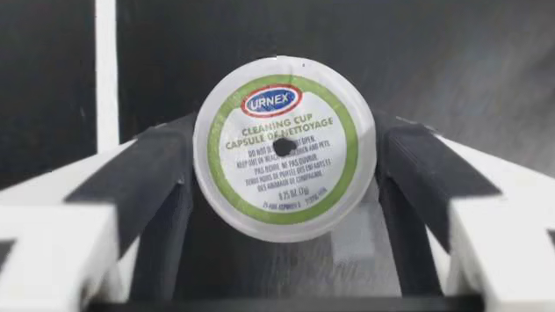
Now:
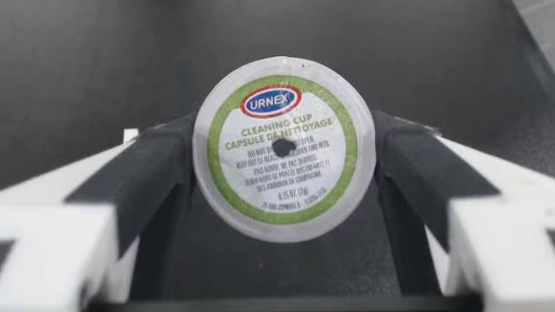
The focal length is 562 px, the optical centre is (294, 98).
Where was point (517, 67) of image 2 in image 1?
out of view
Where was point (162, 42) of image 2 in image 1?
out of view
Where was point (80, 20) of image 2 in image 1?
out of view
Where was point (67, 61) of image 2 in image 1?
out of view
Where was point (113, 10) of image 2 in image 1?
out of view
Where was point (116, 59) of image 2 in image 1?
out of view
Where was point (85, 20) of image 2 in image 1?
out of view
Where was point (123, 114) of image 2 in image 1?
out of view
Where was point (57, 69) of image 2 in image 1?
out of view
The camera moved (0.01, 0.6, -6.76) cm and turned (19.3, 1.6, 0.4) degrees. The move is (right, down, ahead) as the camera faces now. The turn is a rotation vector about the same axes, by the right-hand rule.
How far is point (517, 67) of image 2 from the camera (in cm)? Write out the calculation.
In image 1: out of view, so can't triangulate
Estimated depth ≈ 41.9 cm
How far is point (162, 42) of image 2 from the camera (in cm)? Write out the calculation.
In image 1: out of view, so can't triangulate
Estimated depth ≈ 39.9 cm
